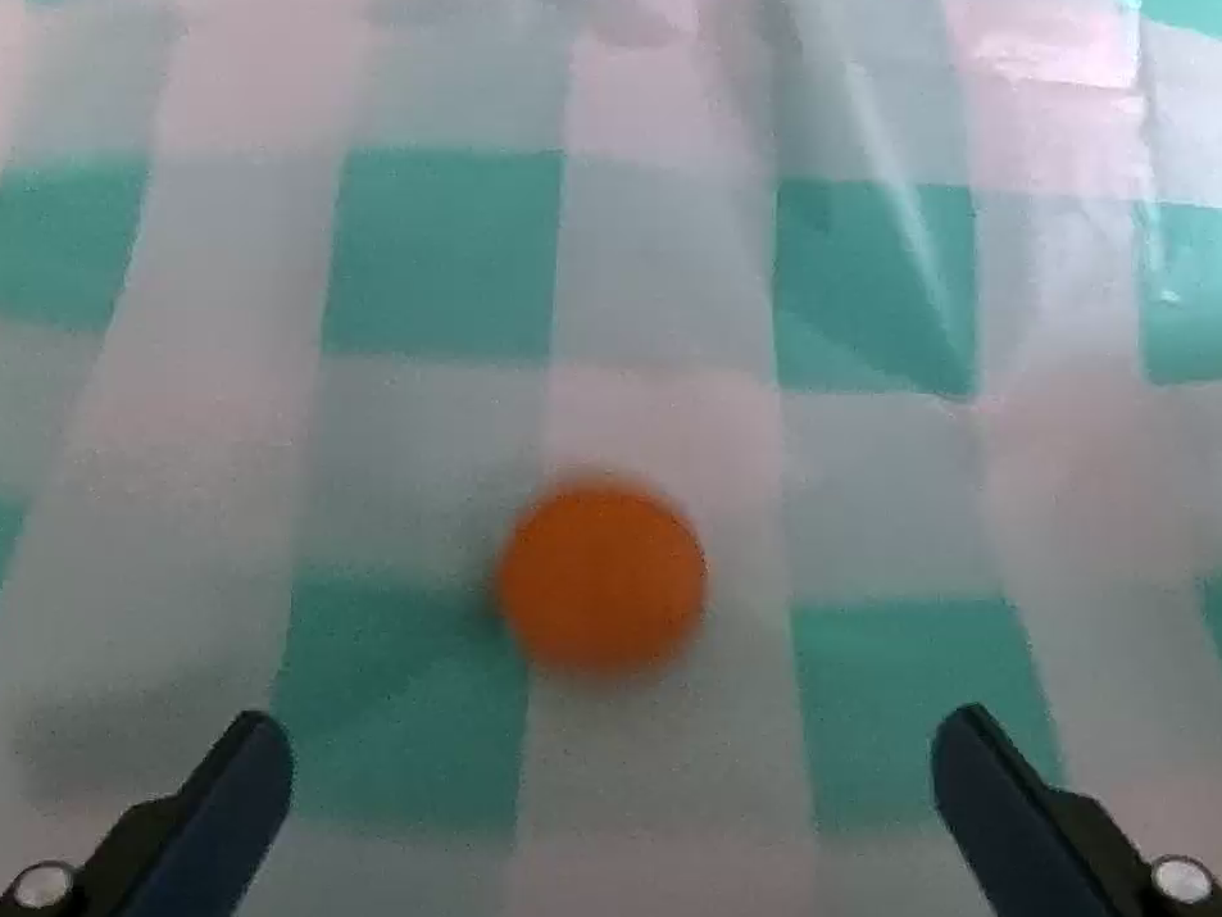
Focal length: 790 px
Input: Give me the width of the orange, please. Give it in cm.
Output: roughly 4.0cm
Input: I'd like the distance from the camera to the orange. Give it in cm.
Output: roughly 14.5cm
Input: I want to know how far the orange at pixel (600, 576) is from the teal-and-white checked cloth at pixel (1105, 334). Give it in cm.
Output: roughly 16.2cm
